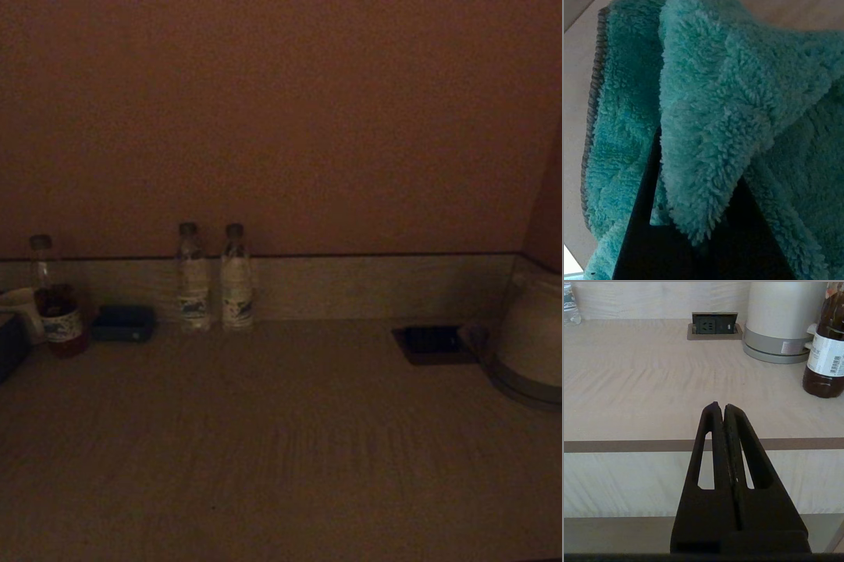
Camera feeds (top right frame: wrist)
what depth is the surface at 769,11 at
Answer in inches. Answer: 6.6 inches
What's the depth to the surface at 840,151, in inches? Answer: 6.2 inches
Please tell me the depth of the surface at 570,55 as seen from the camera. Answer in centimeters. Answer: 18.2 centimeters
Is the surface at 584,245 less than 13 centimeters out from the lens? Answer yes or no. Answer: no
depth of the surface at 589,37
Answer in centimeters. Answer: 18.1 centimeters
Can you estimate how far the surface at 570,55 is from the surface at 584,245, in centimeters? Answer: 11.2 centimeters
